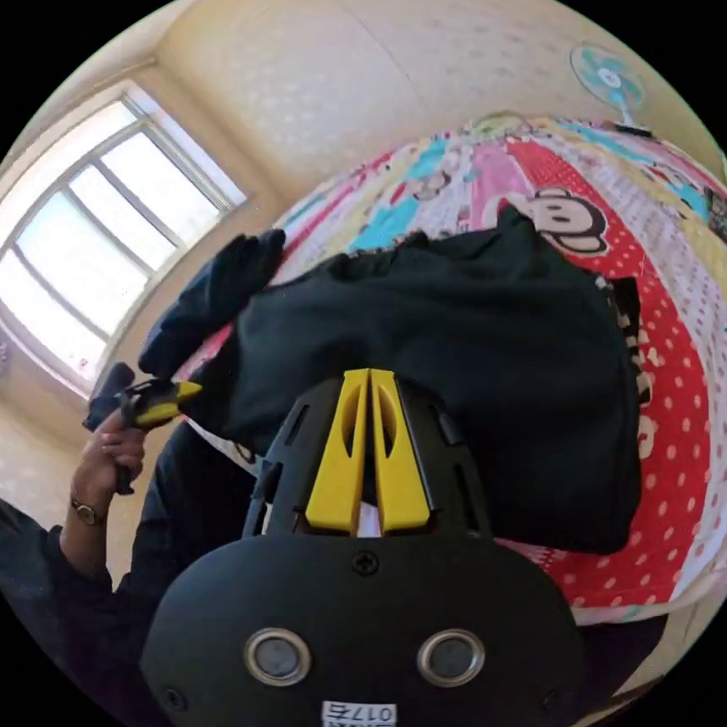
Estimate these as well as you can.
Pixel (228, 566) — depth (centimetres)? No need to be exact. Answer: About 4 centimetres.
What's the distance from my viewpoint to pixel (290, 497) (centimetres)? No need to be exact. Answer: About 6 centimetres.
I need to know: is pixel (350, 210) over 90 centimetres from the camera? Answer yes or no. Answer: No.
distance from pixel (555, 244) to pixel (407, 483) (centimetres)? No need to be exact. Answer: About 29 centimetres.
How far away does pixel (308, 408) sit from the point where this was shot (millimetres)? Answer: About 94 millimetres.
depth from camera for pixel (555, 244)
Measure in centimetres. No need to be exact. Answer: About 19 centimetres.
